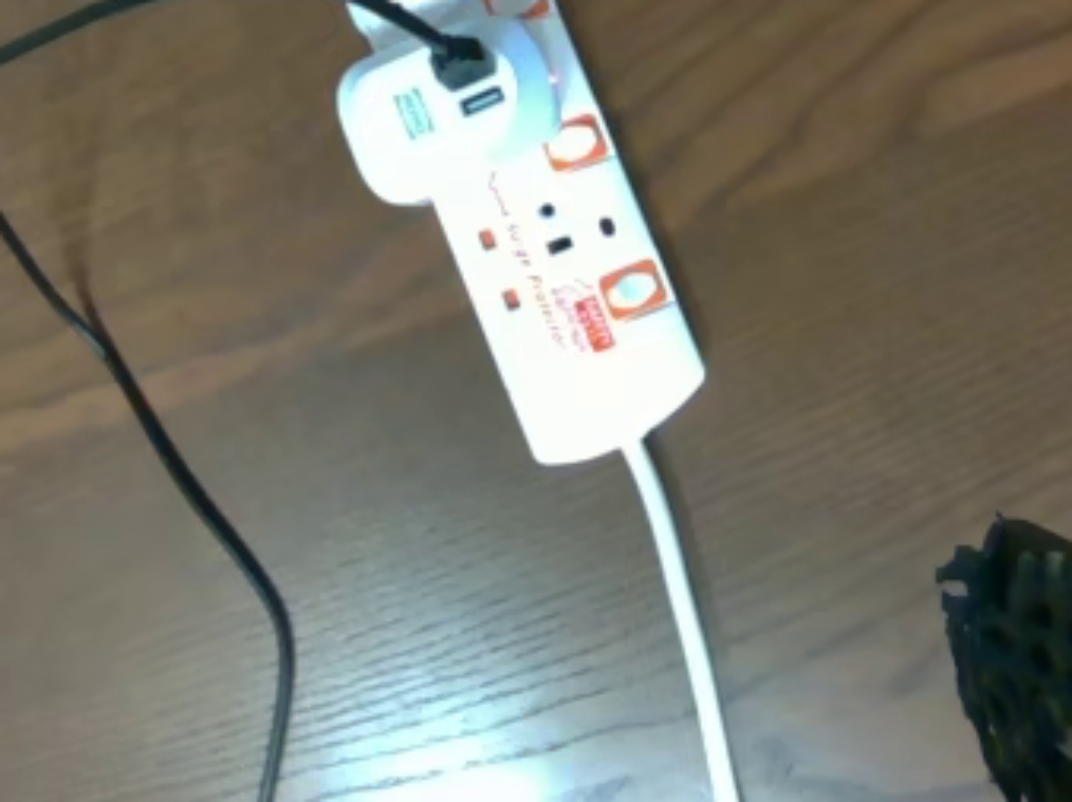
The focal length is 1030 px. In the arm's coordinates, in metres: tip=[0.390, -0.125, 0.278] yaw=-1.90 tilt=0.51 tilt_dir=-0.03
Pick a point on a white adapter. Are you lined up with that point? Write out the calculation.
White adapter: at (496, 147)
Spot straight below the gripper: (536, 410)
Offset right in the picture ≈ -0.011 m
Offset up in the picture ≈ 0.084 m
Picture right, in the arm's axes = (cos(yaw), sin(yaw)) = (cos(-1.90), sin(-1.90)) = (-0.323, -0.946)
Picture up, in the arm's axes = (-sin(yaw), cos(yaw)) = (0.946, -0.323)
Move = offset right × picture right + offset up × picture up = -0.011 × (-0.323, -0.946) + 0.084 × (0.946, -0.323) = (0.083, -0.017) m
Goal = tip + move = (0.390, -0.125) + (0.083, -0.017) = (0.473, -0.142) m
Length of the move = √(0.083² + (-0.017)²) = 0.085 m
Lined up (within 0.02 m)? 0.085 ≥ 0.02, so no
